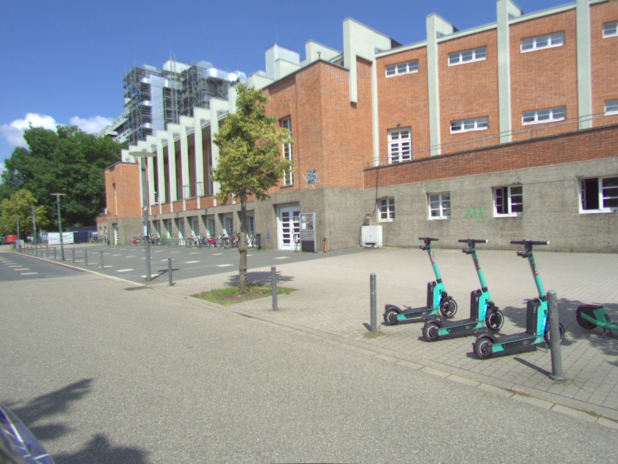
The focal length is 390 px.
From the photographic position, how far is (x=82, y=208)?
217 feet

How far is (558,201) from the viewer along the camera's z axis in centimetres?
1349

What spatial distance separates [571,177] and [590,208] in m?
1.16

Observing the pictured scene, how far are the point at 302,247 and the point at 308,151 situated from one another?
4.66 metres

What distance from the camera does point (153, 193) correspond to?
42.0 m

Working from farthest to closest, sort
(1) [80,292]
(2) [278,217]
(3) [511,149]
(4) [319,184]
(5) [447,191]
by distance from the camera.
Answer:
(2) [278,217] > (4) [319,184] > (5) [447,191] > (3) [511,149] > (1) [80,292]

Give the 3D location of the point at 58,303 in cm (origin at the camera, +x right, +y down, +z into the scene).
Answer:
(-539, 149, 839)

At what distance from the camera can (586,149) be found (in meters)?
12.8

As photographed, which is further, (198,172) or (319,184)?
(198,172)

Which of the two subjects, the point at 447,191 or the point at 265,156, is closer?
the point at 265,156

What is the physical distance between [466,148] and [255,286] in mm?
14275

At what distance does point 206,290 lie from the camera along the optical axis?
942 centimetres

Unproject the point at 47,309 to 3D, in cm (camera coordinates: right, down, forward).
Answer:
(-508, 148, 760)

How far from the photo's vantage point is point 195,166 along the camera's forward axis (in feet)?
109

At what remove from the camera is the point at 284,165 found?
8.73m

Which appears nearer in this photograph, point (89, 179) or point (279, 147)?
point (279, 147)

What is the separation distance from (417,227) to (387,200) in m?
2.30

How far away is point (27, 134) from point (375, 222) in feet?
232

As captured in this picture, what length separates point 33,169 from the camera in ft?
206

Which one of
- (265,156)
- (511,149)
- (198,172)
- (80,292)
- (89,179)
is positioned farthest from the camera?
(89,179)

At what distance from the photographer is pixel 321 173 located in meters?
18.4

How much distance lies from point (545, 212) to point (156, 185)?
41824mm

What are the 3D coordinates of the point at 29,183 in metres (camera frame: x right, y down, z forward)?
(-47.18, -8.05, 65.92)
